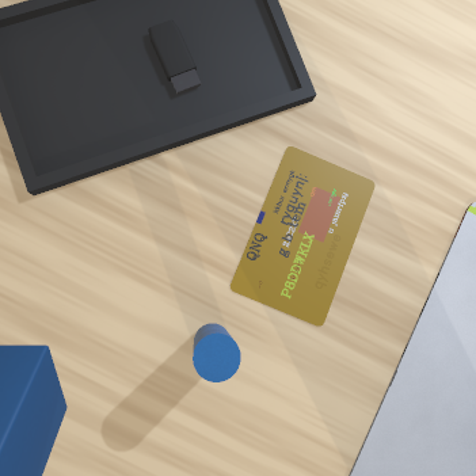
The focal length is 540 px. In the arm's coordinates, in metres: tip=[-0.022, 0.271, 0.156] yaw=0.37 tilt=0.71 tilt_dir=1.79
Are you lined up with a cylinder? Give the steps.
Cylinder: at (214, 353)
Where the gripper would land if lowered vertically: (239, 322)
Offset right in the picture ≈ -0.015 m
Offset up in the picture ≈ -0.008 m
Picture right, in the arm's axes = (cos(yaw), sin(yaw)) = (cos(0.37), sin(0.37)) = (0.932, 0.362)
Picture up, in the arm's axes = (-sin(yaw), cos(yaw)) = (-0.362, 0.932)
Move = offset right · picture right + offset up · picture up = -0.015 · (0.932, 0.362) + (-0.008) · (-0.362, 0.932) = (-0.011, -0.013) m
Target = tip + move = (-0.022, 0.271) + (-0.011, -0.013) = (-0.033, 0.258) m
Length of the move = √((-0.011)² + (-0.013)²) = 0.017 m
Lined up (within 0.02 m)? 0.017 < 0.02, so yes
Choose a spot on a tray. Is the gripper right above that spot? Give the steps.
Tray: at (111, 76)
Where the gripper would land if lowered vertically: (239, 322)
Offset right in the picture ≈ -0.069 m
Offset up in the picture ≈ 0.131 m
Picture right, in the arm's axes = (cos(yaw), sin(yaw)) = (cos(0.37), sin(0.37)) = (0.932, 0.362)
Picture up, in the arm's axes = (-sin(yaw), cos(yaw)) = (-0.362, 0.932)
Move = offset right · picture right + offset up · picture up = -0.069 · (0.932, 0.362) + 0.131 · (-0.362, 0.932) = (-0.112, 0.097) m
Target = tip + move = (-0.022, 0.271) + (-0.112, 0.097) = (-0.134, 0.368) m
Length of the move = √((-0.112)² + 0.097²) = 0.148 m
Lined up (within 0.02 m)? 0.148 ≥ 0.02, so no
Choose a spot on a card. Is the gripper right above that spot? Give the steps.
Card: at (303, 236)
Where the gripper would land if lowered vertically: (239, 322)
Offset right in the picture ≈ 0.034 m
Offset up in the picture ≈ 0.045 m
Picture right, in the arm's axes = (cos(yaw), sin(yaw)) = (cos(0.37), sin(0.37)) = (0.932, 0.362)
Picture up, in the arm's axes = (-sin(yaw), cos(yaw)) = (-0.362, 0.932)
Move = offset right · picture right + offset up · picture up = 0.034 · (0.932, 0.362) + 0.045 · (-0.362, 0.932) = (0.015, 0.054) m
Target = tip + move = (-0.022, 0.271) + (0.015, 0.054) = (-0.007, 0.325) m
Length of the move = √(0.015² + 0.054²) = 0.056 m
Lined up (within 0.02 m)? 0.056 ≥ 0.02, so no
